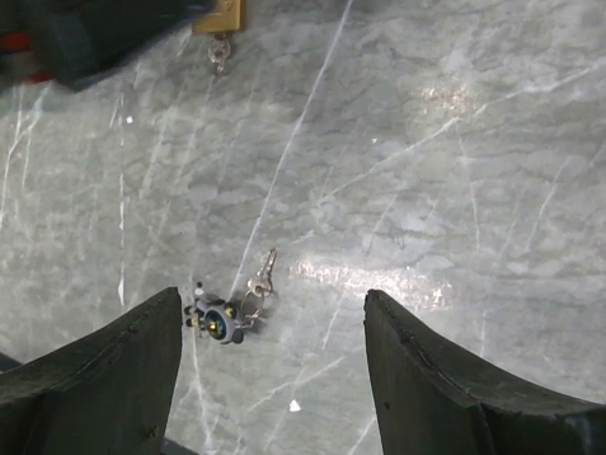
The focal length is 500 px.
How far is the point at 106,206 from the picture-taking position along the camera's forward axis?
16.09 inches

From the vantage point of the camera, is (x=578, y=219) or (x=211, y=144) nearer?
(x=578, y=219)

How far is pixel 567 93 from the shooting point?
0.23 meters

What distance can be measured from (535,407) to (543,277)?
0.20 metres

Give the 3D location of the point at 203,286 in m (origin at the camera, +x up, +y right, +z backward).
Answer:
(-0.043, -0.073, -0.363)

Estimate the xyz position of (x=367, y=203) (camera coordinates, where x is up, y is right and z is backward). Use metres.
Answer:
(0.013, 0.037, -0.290)

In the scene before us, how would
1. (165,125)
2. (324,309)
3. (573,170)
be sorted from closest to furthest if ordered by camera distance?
(573,170)
(324,309)
(165,125)

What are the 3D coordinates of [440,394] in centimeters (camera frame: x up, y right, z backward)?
(-2.5, 2.0, -7.4)

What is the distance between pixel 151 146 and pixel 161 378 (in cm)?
28.1

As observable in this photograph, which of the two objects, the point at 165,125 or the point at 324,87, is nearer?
the point at 324,87

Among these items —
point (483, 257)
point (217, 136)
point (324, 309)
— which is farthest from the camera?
point (217, 136)

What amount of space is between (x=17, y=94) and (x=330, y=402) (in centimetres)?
39.3

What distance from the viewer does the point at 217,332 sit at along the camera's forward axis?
33.3 centimetres

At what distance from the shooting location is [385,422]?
115 millimetres

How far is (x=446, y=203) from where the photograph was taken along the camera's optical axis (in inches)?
10.51

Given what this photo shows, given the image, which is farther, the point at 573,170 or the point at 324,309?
the point at 324,309

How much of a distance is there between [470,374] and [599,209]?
186mm

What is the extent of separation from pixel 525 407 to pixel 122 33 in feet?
0.64

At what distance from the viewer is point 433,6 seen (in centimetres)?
25.8

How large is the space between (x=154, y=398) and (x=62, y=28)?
13.2 centimetres

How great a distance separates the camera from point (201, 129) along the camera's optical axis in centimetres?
34.7

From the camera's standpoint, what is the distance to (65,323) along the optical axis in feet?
1.51

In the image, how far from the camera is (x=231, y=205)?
1.117ft
